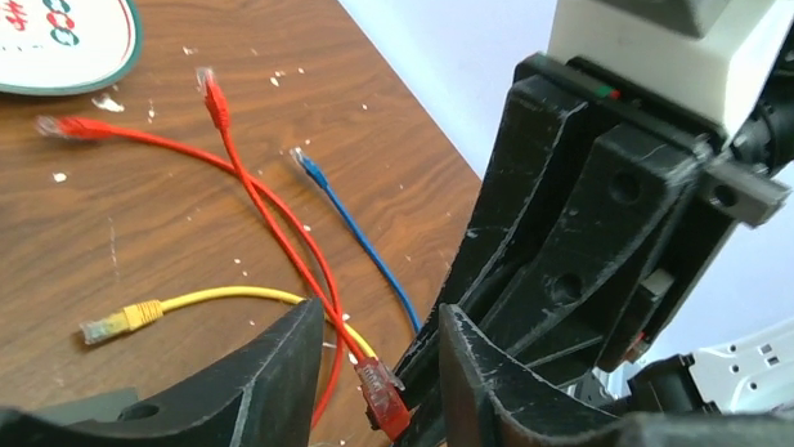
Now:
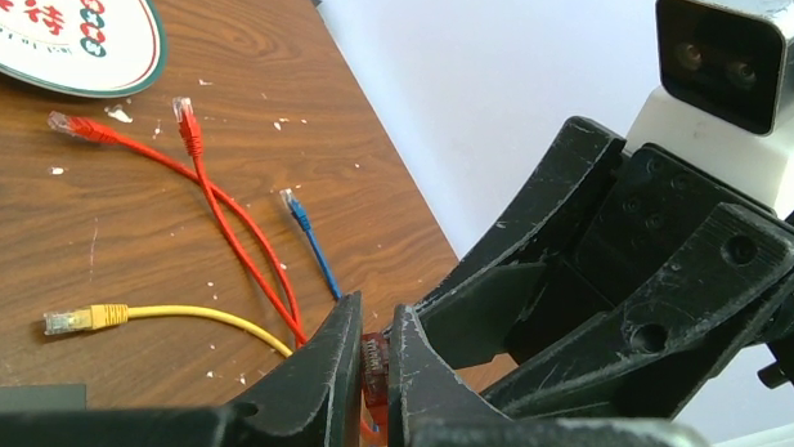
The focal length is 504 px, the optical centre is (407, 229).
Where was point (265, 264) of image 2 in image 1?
[288, 230]
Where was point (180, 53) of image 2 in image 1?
[157, 23]
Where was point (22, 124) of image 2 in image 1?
[12, 135]
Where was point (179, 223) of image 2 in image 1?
[194, 205]
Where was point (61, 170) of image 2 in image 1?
[63, 176]
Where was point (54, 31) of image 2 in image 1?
[20, 27]
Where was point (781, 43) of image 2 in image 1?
moved
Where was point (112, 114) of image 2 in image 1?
[102, 105]
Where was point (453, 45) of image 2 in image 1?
out of view
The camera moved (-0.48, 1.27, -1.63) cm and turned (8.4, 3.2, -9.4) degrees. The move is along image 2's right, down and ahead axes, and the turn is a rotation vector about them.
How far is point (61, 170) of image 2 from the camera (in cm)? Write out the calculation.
Match in image 1: (63, 176)
Lens distortion: small
Corrected for the turn = (63, 176) rotated by (-8.4, -3.2, 9.4) degrees = (33, 190)
Parallax in x = 33 - 61 = -28 px
Pixels from centre = 33 - 407 = -374 px
Depth = (focal length · move right - pixels from centre · move ahead) / parallax = (504 · (-0.48) - (-374) · (-1.63)) / (-28) = (-241.92 - 609.62) / (-28) = -851.54 / (-28) = 30.4 cm
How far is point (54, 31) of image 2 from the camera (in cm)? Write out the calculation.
Match in image 1: (20, 27)
Lens distortion: small
Corrected for the turn = (20, 27) rotated by (-8.4, -3.2, 9.4) degrees = (29, 41)
Parallax in x = 29 - 54 = -25 px
Pixels from centre = 29 - 407 = -378 px
Depth = (focal length · move right - pixels from centre · move ahead) / parallax = (504 · (-0.48) - (-378) · (-1.63)) / (-25) = (-241.92 - 616.14) / (-25) = -858.06 / (-25) = 34.3 cm
